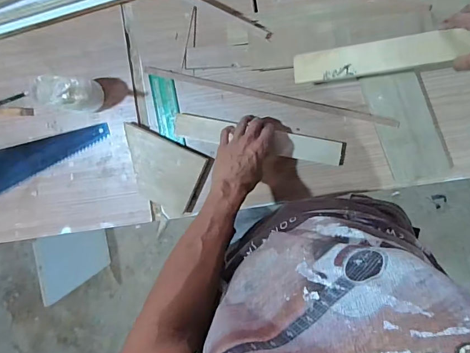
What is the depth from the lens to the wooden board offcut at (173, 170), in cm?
67.0
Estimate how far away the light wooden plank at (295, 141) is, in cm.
65.6
